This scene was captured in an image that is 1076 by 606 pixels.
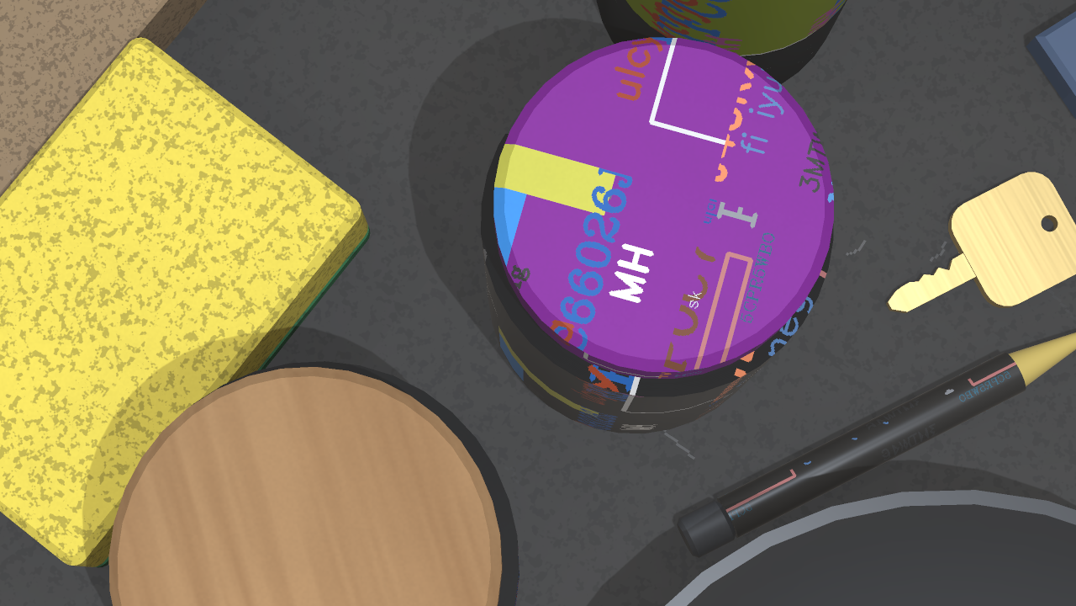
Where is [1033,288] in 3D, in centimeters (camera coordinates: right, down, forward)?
(11.7, -0.3, 47.3)

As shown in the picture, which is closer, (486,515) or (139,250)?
(486,515)

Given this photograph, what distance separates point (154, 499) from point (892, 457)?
0.585ft

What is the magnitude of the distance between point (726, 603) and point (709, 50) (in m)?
0.126

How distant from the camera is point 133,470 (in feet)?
1.438

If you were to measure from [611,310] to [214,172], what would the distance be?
0.125 m

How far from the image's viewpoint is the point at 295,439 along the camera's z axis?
375 mm

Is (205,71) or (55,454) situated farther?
(205,71)

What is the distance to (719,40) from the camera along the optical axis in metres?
0.432

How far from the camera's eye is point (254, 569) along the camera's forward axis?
0.371 m

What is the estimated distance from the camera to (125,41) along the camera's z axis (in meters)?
0.459

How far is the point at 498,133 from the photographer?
481mm

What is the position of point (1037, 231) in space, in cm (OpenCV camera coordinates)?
(11.9, -1.7, 47.5)

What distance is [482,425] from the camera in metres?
0.471

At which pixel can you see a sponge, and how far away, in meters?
(145, 284), 0.444 meters

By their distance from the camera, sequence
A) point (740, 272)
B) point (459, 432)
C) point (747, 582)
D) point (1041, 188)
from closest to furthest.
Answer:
point (740, 272) → point (459, 432) → point (747, 582) → point (1041, 188)

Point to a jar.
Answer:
(653, 232)

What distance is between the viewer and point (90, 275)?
0.444 metres

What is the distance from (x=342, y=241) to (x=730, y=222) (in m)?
0.116
